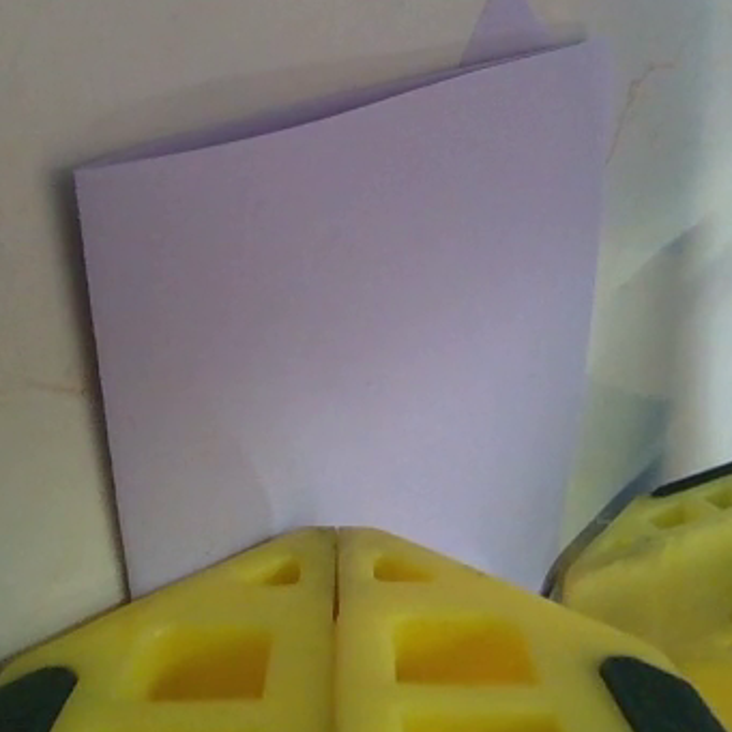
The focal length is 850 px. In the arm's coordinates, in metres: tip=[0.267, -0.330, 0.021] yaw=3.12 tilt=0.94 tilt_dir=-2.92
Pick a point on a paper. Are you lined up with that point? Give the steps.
Paper: at (344, 325)
Going straight down, the gripper lands at: (300, 556)
Gap right in the image ≈ 0.006 m
Gap up in the image ≈ 0.026 m
Image right, in the arm's axes = (cos(yaw), sin(yaw)) = (cos(3.12), sin(3.12)) = (-1.000, 0.022)
Image up, in the arm's axes = (-sin(yaw), cos(yaw)) = (-0.022, -1.000)
Move = gap right * image right + gap up * image up = 0.006 * (-1.000, 0.022) + 0.026 * (-0.022, -1.000) = (-0.007, -0.026) m
New position = tip + move = (0.267, -0.330) + (-0.007, -0.026) = (0.260, -0.356) m
Distance to move = sqrt((-0.007)^2 + (-0.026)^2) = 0.027 m
Lined up (within 0.02 m)? 0.027 >= 0.02, so no
